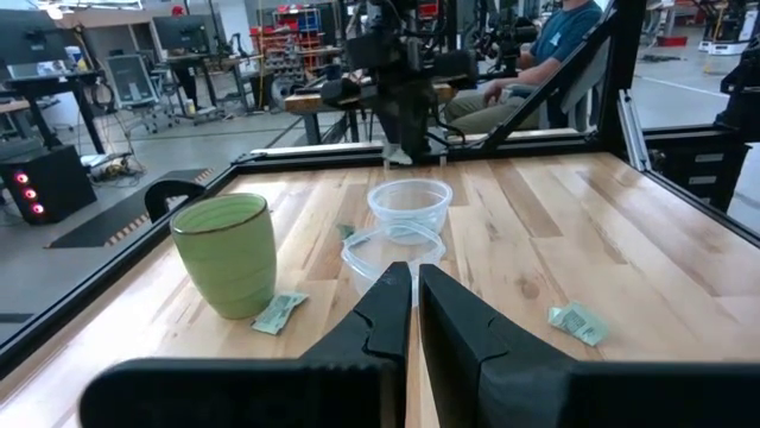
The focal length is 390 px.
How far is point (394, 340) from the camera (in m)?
0.06
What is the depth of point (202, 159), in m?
3.48
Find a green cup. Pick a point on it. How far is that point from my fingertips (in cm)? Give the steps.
Where the fingertips would meet: pixel (418, 284), depth ≈ 11.0 cm
Green cup: pixel (222, 233), depth ≈ 33.8 cm
Ahead = object depth - fingertip depth = 33.8 - 11.0 = 22.8 cm
Right of the fingertips ≈ -15.1 cm
Down from the fingertips ≈ -0.5 cm
Distance = √(ahead² + right² + down²) = √(22.8² + (-15.1)² + (-0.5)²) = 27.4 cm
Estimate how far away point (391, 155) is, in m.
0.76
